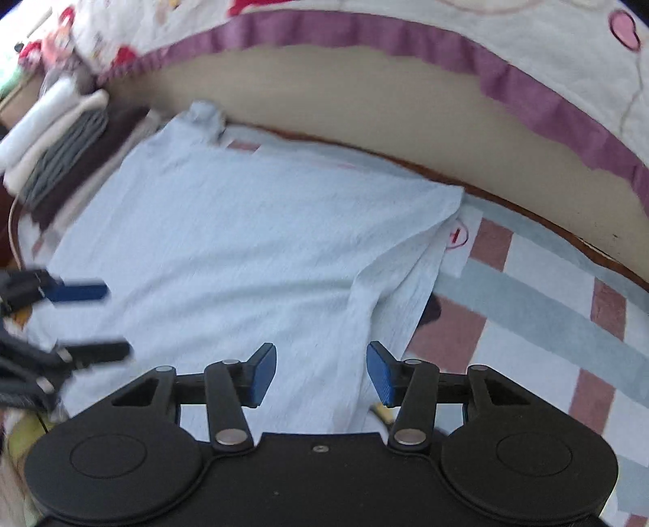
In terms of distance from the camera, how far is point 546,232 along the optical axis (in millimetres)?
302

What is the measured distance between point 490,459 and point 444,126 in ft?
1.224

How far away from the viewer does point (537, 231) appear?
305 millimetres

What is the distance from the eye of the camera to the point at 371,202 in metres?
0.360

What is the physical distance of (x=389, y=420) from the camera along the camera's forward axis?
0.247m

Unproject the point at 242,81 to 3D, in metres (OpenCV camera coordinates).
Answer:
(-0.132, -0.336, 0.410)

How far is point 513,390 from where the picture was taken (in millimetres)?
70

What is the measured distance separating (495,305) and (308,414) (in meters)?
0.217

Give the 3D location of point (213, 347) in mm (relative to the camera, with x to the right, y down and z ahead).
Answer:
(-114, 68, 302)

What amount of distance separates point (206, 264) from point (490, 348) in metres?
0.332

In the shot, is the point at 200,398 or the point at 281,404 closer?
the point at 200,398

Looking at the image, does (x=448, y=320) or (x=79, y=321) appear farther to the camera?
(x=79, y=321)

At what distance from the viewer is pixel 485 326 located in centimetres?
27.0

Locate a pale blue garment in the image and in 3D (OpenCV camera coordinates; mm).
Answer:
[243,243], at (-96, -48, 358)

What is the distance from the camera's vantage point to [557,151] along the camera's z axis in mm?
240

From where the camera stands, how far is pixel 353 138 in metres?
0.414

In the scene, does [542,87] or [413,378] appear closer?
[413,378]

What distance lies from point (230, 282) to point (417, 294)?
0.671 ft
